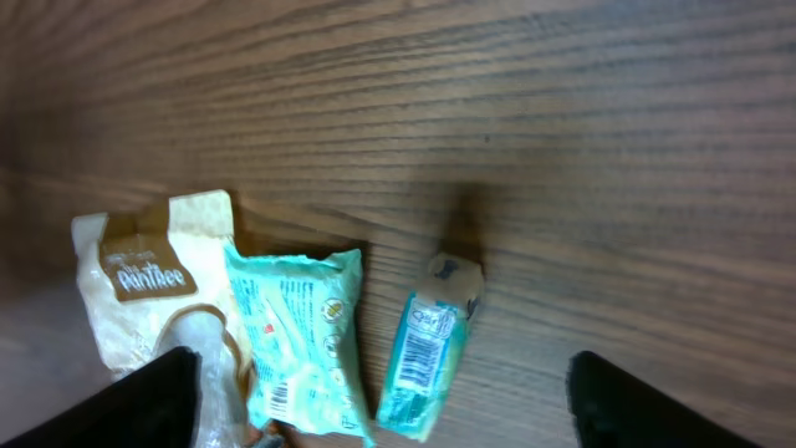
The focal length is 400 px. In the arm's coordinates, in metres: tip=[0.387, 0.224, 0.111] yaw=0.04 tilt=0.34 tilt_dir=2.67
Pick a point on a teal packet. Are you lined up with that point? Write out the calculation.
Teal packet: pixel (432, 334)
Spot straight below the gripper: (464, 233)
Error right in the image ~ -0.004 m
Error up in the image ~ -0.027 m
Image right, in the arm's axes = (cos(yaw), sin(yaw)) = (cos(0.04), sin(0.04)) = (0.999, 0.040)
Image up, in the arm's axes = (-sin(yaw), cos(yaw)) = (-0.040, 0.999)
Move = error right * image right + error up * image up = -0.004 * (0.999, 0.040) + (-0.027) * (-0.040, 0.999) = (-0.003, -0.027) m
Target = tip + move = (0.387, 0.224) + (-0.003, -0.027) = (0.384, 0.197) m
Length of the move = sqrt((-0.003)**2 + (-0.027)**2) = 0.027 m
Lined up (within 0.02 m)? 0.027 >= 0.02, so no
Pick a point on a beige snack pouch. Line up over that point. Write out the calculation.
Beige snack pouch: pixel (153, 278)
Spot straight below the gripper: (464, 233)
Error right in the image ~ -0.201 m
Error up in the image ~ -0.047 m
Image right, in the arm's axes = (cos(yaw), sin(yaw)) = (cos(0.04), sin(0.04)) = (0.999, 0.040)
Image up, in the arm's axes = (-sin(yaw), cos(yaw)) = (-0.040, 0.999)
Move = error right * image right + error up * image up = -0.201 * (0.999, 0.040) + (-0.047) * (-0.040, 0.999) = (-0.199, -0.055) m
Target = tip + move = (0.387, 0.224) + (-0.199, -0.055) = (0.188, 0.169) m
Length of the move = sqrt((-0.199)**2 + (-0.055)**2) = 0.206 m
Lined up to begin with (within 0.02 m)? 0.206 >= 0.02, so no
